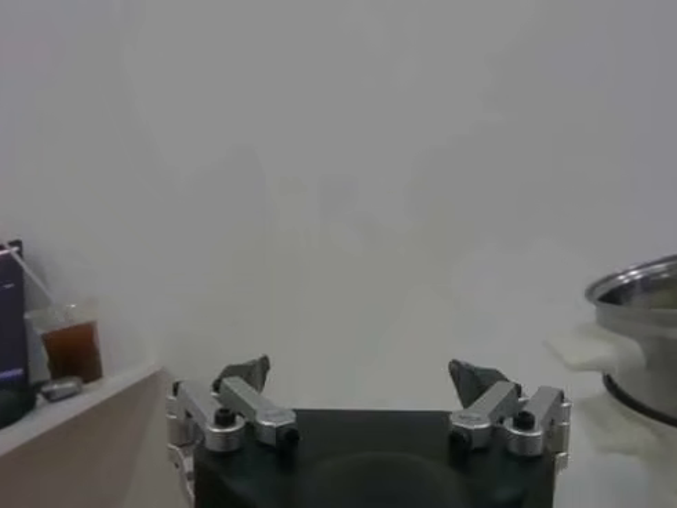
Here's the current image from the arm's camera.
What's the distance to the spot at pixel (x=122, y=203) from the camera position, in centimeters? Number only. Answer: 79.6
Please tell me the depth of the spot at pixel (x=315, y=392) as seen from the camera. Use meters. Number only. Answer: 0.746
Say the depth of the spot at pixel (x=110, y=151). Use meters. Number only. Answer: 0.797
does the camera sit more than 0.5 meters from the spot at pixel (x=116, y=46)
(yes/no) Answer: Yes
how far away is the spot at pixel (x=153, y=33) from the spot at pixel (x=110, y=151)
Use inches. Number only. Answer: 8.4
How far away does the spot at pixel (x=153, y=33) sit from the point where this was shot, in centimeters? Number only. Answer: 77.8
